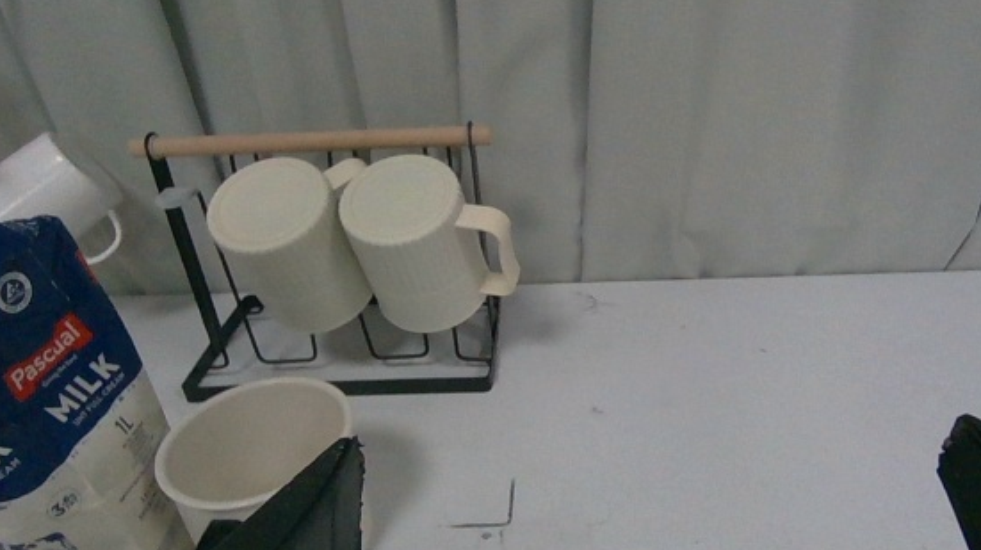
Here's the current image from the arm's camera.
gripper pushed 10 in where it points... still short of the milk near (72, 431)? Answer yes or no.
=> no
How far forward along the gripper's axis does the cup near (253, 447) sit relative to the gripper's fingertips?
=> about 8.8 in
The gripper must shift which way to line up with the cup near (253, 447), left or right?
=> left
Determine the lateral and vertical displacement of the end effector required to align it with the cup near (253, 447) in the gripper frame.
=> 7.3 in left / 8.4 in down
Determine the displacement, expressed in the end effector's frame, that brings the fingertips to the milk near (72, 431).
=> 8.8 in left / 5.5 in down / 6.1 in forward
